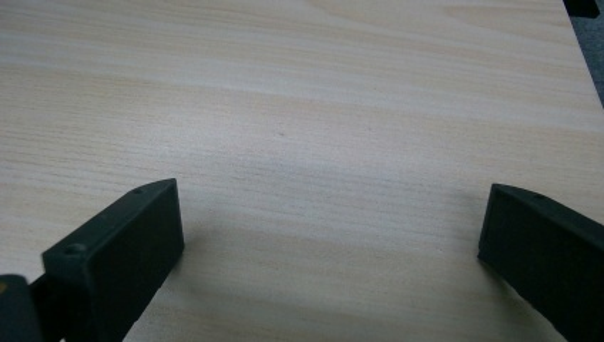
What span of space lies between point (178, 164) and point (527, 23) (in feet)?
0.70

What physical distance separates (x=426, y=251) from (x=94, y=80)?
0.18m

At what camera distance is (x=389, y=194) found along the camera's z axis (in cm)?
12.8

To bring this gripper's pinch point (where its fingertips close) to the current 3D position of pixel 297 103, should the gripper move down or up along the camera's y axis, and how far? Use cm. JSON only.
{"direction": "up", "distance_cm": 4.0}

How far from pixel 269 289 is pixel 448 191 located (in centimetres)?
8.2

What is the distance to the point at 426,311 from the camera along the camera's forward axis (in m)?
0.11

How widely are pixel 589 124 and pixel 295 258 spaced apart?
0.15m

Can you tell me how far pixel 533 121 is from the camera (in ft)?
0.49

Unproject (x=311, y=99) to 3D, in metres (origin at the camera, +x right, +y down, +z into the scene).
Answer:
(0.005, -0.036, 0.156)

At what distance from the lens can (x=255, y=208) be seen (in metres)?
0.13

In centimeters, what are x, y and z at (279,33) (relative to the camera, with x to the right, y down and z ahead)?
(-1.3, -8.0, 18.0)

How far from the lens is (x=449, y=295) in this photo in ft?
0.36

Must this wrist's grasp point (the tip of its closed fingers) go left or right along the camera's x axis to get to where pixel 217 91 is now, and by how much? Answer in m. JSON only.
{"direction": "left", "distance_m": 0.052}

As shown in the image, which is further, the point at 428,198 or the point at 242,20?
the point at 242,20

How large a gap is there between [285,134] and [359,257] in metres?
0.06

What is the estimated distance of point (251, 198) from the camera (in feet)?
0.43

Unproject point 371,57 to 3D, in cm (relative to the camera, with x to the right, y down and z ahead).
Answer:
(3.8, -6.2, 17.0)

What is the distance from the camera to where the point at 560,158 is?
0.449 ft

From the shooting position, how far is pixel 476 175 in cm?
13.2

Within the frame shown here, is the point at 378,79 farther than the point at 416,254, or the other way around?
the point at 378,79

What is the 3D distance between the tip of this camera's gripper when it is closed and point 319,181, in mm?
23

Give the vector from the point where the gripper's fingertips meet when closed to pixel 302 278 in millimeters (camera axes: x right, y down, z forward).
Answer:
(-8, 33, 2)

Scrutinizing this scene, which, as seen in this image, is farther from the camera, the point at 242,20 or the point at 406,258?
the point at 242,20

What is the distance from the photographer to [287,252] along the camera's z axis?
12.0 cm

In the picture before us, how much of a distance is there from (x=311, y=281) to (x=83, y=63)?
0.548 ft
